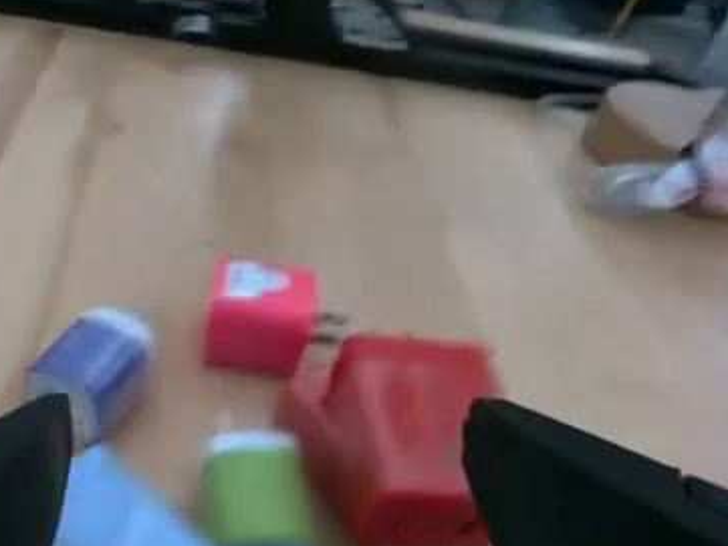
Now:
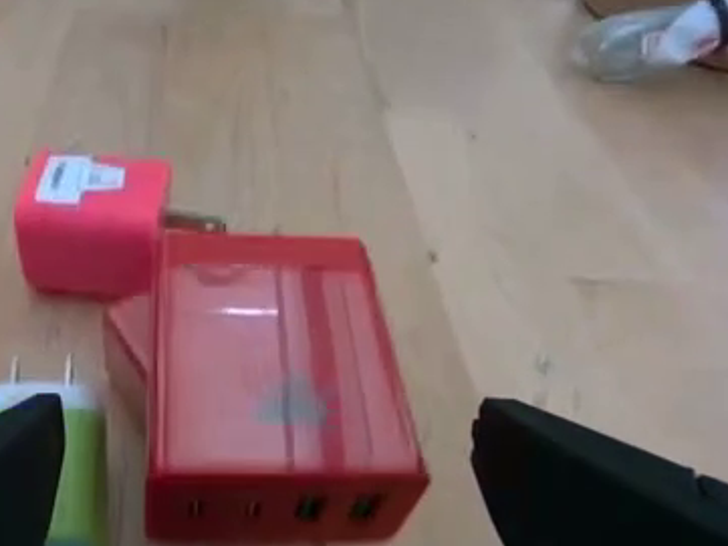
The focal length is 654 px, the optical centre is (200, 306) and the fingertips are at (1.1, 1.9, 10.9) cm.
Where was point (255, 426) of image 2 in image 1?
[431, 466]
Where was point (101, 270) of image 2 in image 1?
[270, 351]
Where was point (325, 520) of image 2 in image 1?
[477, 531]
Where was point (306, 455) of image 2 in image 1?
[461, 487]
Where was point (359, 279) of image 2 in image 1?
[479, 374]
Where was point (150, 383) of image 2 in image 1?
[336, 435]
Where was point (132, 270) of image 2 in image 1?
[291, 353]
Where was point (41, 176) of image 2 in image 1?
[225, 277]
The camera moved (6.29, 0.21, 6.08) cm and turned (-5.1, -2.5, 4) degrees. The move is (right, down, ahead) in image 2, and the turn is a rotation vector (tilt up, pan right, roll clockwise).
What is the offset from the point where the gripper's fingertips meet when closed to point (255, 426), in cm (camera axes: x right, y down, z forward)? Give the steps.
Same point in image 1: (431, 466)
Lens distortion: small
With the camera's turn undone = (431, 466) rotated by (5.1, 2.5, -4) degrees = (468, 390)
Disparity in x = 468 - 255 = 213 px
Pixels from centre = 468 - 200 = 268 px
Depth = (focal length * move right - pixels from centre * move ahead) / disparity = (654 * 6.29 - 268 * 6.08) / 213 = (4113.66 - 1629.44) / 213 = 2484.22 / 213 = 11.7 cm
Right of the camera = (x - centre x) * depth / focal length = (255 - 200) * 11.7 / 654 = 1.0 cm
Down from the camera = (y - centre y) * depth / focal length = (426 - 306) * 11.7 / 654 = 2.1 cm
From the fingertips = (right, down, depth) - fingertips = (1.0, 2.1, 11.7) - (1.1, 1.9, 10.9) = (-0.1, 0.2, 0.8) cm
Between the fingers? maybe
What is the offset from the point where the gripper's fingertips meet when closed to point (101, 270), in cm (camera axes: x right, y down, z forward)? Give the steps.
Same point in image 1: (270, 351)
Lens distortion: small
With the camera's turn undone = (270, 351) rotated by (5.1, 2.5, -4) degrees = (300, 287)
Disparity in x = 300 - 101 = 199 px
Pixels from centre = 300 - 200 = 100 px
Depth = (focal length * move right - pixels from centre * move ahead) / disparity = (654 * 6.29 - 100 * 6.08) / 199 = (4113.66 - 608) / 199 = 3505.66 / 199 = 17.6 cm
Right of the camera = (x - centre x) * depth / focal length = (101 - 200) * 17.6 / 654 = -2.7 cm
Down from the camera = (y - centre y) * depth / focal length = (270 - 306) * 17.6 / 654 = -1.0 cm
From the fingertips = (right, down, depth) - fingertips = (-2.7, -1.0, 17.6) - (1.1, 1.9, 10.9) = (-3.8, -2.9, 6.7) cm
Between the fingers? no
